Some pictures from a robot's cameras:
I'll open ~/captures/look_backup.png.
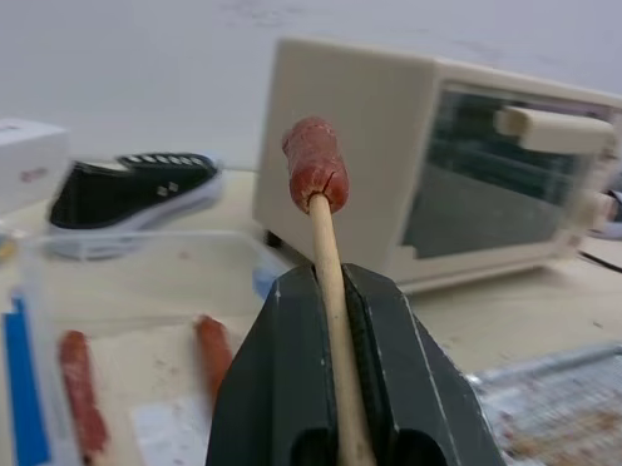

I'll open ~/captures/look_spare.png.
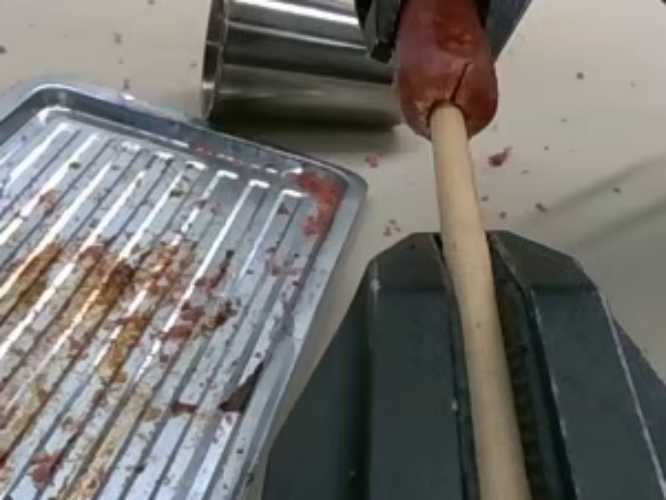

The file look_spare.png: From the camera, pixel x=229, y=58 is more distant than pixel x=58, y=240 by 0.05 m.
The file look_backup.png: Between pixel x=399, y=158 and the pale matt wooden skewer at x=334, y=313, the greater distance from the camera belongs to pixel x=399, y=158.
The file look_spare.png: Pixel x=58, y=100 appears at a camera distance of 0.34 m.
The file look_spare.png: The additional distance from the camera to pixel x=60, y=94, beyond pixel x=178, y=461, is 0.12 m.
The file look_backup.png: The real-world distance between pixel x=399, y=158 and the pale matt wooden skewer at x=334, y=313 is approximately 0.29 m.
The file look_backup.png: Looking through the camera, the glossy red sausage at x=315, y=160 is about 0.13 m away.
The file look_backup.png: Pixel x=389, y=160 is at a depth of 0.36 m.
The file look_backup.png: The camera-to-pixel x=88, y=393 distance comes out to 0.23 m.
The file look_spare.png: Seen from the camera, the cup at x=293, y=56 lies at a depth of 0.34 m.
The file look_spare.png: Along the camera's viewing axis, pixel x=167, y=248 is 0.29 m out.
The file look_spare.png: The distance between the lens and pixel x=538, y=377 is 0.07 m.
